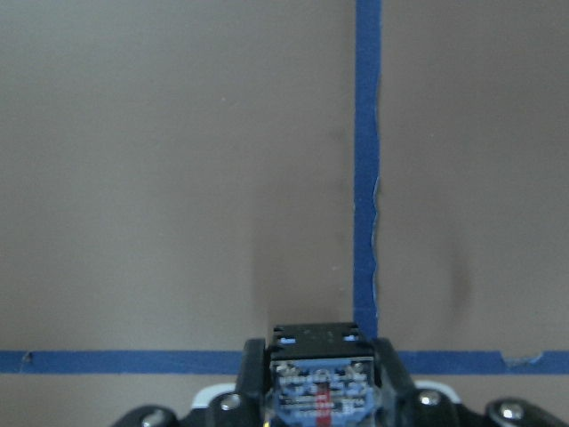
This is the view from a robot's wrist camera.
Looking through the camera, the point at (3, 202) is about 0.17 m away.
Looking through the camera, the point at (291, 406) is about 0.13 m away.
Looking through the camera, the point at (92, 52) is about 0.16 m away.
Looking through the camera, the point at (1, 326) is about 0.17 m away.
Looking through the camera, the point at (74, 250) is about 0.17 m away.
